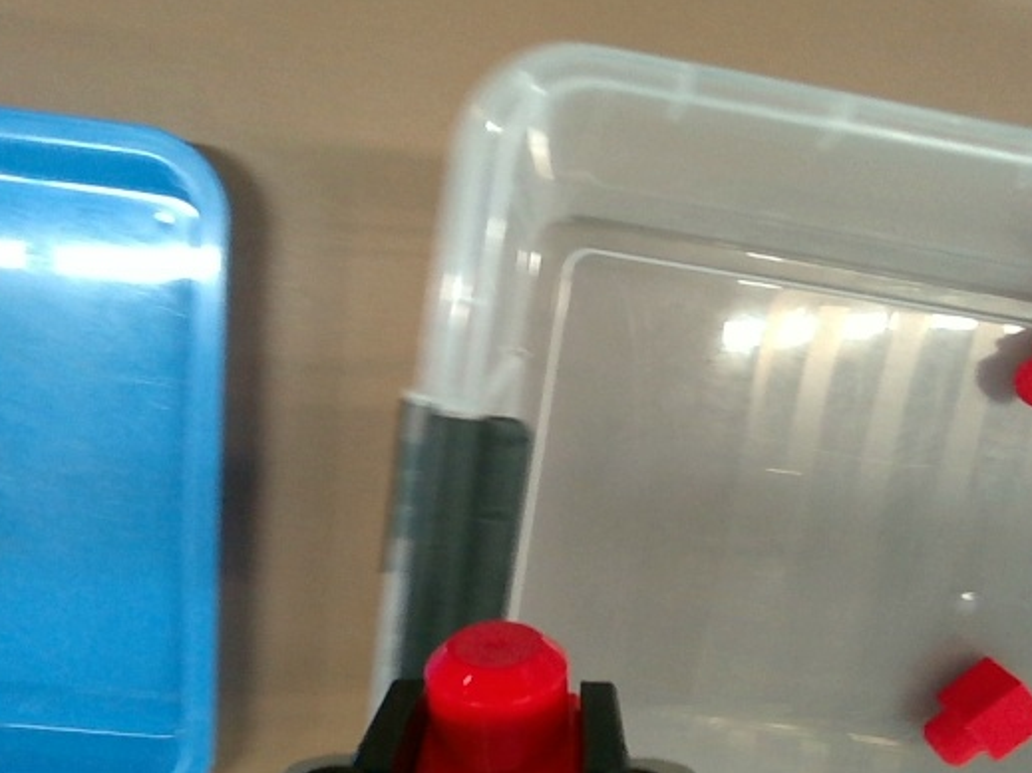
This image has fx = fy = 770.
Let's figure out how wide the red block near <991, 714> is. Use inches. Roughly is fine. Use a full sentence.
The estimated width of the red block near <991, 714> is 2 in.
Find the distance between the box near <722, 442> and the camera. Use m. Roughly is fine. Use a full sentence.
The estimated depth of the box near <722, 442> from the camera is 0.40 m.
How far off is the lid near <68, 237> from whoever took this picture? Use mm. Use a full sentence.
The range from the camera to the lid near <68, 237> is 360 mm.
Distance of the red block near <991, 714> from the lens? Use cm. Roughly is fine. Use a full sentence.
The range from the camera to the red block near <991, 714> is 40 cm.
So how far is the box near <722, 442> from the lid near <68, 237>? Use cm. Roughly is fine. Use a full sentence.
A straight line from the box near <722, 442> to the lid near <68, 237> would be 33 cm long.
